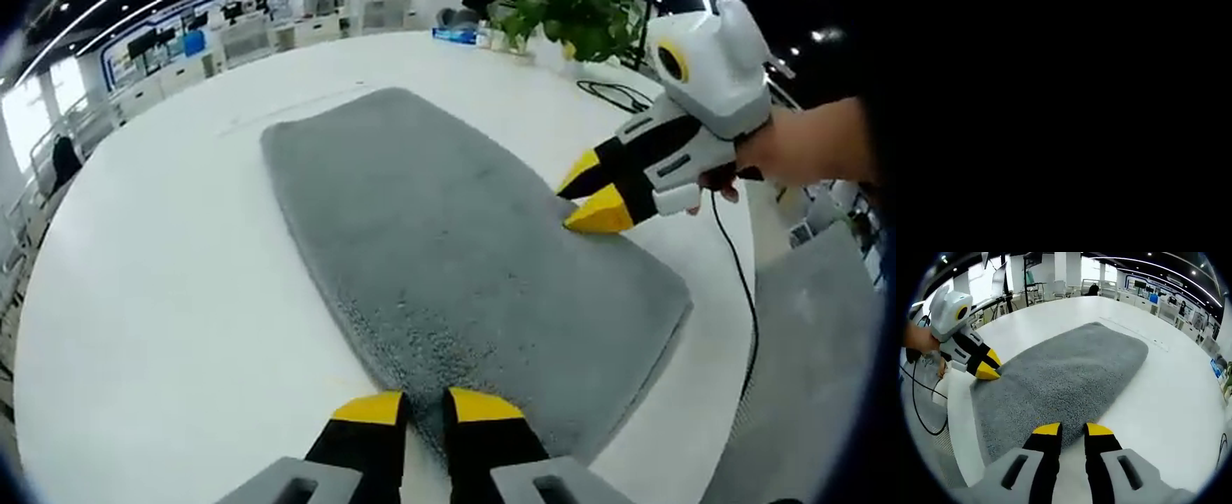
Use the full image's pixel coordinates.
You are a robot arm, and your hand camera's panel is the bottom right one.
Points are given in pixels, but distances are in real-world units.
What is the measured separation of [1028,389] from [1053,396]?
0.040 m

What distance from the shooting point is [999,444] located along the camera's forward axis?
9.9 cm

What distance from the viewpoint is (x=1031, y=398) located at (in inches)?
5.65

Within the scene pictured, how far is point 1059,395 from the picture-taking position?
0.478ft

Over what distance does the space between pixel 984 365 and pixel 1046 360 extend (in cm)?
11.4

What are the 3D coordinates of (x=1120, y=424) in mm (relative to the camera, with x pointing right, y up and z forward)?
(67, -67, 127)

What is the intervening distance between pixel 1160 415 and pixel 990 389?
284mm

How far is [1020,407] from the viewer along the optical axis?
5.26 inches

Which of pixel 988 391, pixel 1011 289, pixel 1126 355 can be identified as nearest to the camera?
pixel 988 391

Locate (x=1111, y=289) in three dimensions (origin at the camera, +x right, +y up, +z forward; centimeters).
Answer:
(99.6, 205.2, 193.8)

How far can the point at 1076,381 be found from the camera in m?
0.160

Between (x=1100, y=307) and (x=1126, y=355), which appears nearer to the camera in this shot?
(x=1126, y=355)

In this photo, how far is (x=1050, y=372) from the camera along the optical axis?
0.574ft

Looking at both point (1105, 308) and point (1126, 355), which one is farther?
point (1105, 308)

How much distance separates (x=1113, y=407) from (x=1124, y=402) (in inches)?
0.81

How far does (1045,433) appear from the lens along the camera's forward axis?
0.086 metres

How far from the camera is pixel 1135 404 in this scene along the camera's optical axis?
145 mm

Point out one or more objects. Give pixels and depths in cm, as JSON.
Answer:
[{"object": "towel", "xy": [1069, 378], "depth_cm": 16.4}]
